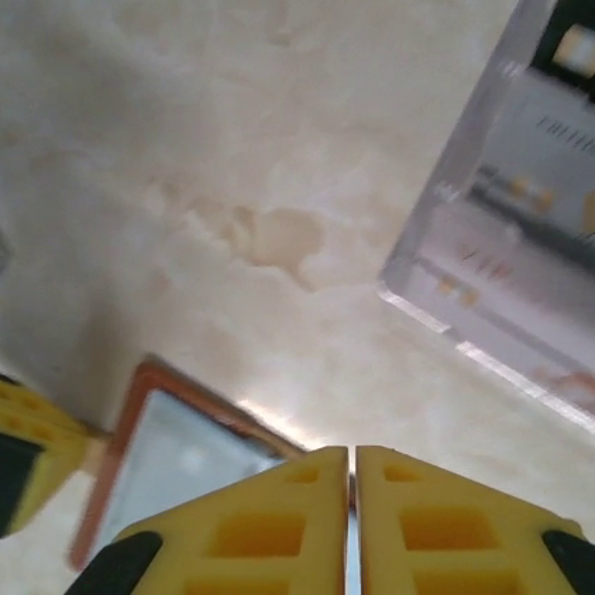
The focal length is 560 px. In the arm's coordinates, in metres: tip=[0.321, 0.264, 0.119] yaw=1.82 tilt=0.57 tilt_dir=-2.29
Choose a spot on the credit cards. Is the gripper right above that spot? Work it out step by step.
Credit cards: pixel (575, 250)
Where the gripper would land: (455, 366)
Error right in the picture ≈ 0.038 m
Error up in the picture ≈ 0.039 m
Picture right, in the arm's axes = (cos(yaw), sin(yaw)) = (cos(1.82), sin(1.82)) = (-0.247, 0.969)
Picture up, in the arm's axes = (-sin(yaw), cos(yaw)) = (-0.969, -0.247)
Move = error right * picture right + error up * picture up = 0.038 * (-0.247, 0.969) + 0.039 * (-0.969, -0.247) = (-0.047, 0.027) m
New position = tip + move = (0.321, 0.264) + (-0.047, 0.027) = (0.274, 0.291) m
Length of the move = sqrt((-0.047)^2 + 0.027^2) = 0.054 m
Lined up (within 0.02 m)? 0.054 >= 0.02, so no
